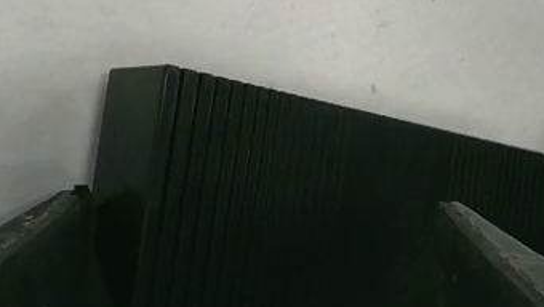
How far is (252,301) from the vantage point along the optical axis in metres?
0.155

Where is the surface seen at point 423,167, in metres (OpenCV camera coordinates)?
(0.040, 0.004, 0.183)

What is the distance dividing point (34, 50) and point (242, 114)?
1.90 inches

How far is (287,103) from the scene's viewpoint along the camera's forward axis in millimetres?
157

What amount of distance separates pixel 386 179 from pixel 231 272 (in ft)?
0.162

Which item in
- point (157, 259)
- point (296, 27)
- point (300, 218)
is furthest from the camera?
point (296, 27)

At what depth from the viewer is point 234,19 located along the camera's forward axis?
18.0 centimetres

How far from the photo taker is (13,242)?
113 millimetres

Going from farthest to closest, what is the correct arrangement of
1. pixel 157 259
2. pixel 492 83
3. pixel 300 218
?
pixel 492 83 → pixel 300 218 → pixel 157 259

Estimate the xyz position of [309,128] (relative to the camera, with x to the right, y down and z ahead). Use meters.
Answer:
(0.009, -0.006, 0.161)

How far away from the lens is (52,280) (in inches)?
4.90

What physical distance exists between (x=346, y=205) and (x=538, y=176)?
0.079m

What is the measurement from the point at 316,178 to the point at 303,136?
10mm

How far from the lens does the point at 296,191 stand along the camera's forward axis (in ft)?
0.524

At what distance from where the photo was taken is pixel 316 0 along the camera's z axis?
195 mm

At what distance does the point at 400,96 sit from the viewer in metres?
0.214

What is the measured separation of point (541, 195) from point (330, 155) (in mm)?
88

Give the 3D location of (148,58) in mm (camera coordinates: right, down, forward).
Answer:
(-30, -23, 168)

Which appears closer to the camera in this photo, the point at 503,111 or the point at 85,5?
the point at 85,5

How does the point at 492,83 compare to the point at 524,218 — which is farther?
the point at 492,83

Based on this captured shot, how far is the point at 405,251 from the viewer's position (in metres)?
0.182

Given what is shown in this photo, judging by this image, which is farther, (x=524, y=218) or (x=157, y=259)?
(x=524, y=218)

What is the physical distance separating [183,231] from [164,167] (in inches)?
0.54
